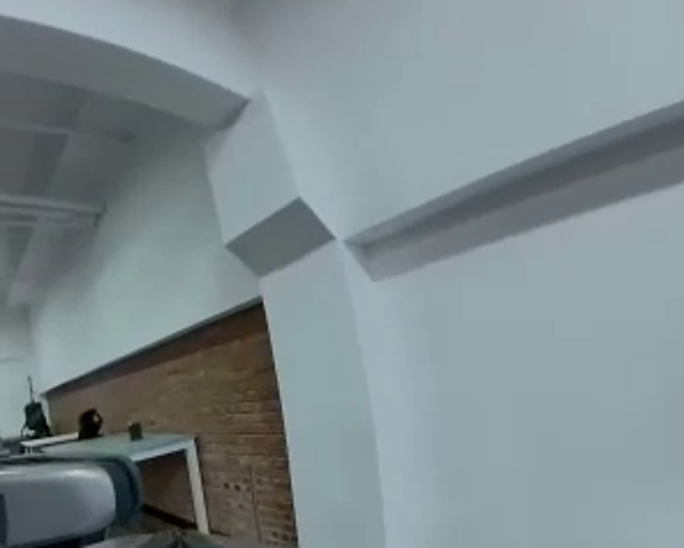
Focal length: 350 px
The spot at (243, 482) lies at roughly 5.4 ft from the camera.
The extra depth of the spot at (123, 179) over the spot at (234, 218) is 3.3 ft.
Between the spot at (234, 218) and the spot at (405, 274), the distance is 2.2 ft.
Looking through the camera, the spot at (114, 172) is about 8.1 ft away.
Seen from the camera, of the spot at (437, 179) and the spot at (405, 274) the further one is the spot at (405, 274).
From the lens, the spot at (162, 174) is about 6.8 ft away.
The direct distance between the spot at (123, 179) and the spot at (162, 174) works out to 2.0 ft.
